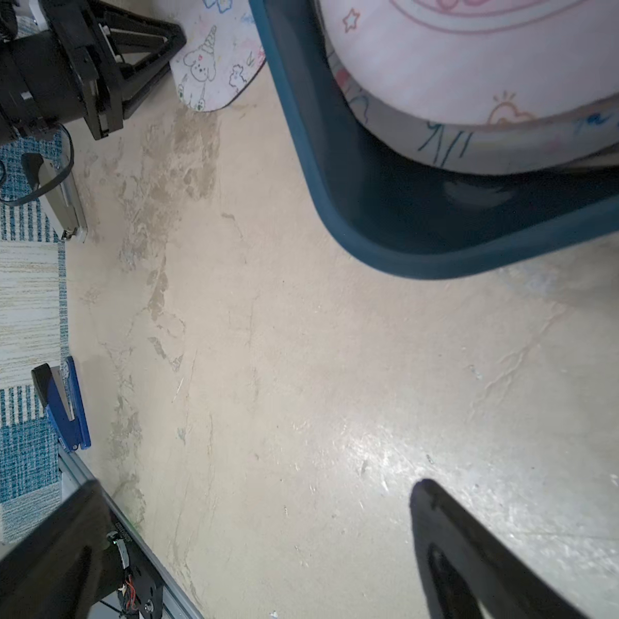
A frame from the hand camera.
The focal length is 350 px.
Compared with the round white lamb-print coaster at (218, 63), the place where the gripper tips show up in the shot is lower.
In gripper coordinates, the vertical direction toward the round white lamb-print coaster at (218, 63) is up.
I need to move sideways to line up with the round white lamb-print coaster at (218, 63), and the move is 3.6 cm to the left.
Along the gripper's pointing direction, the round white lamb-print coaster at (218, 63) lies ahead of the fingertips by 28.4 cm.
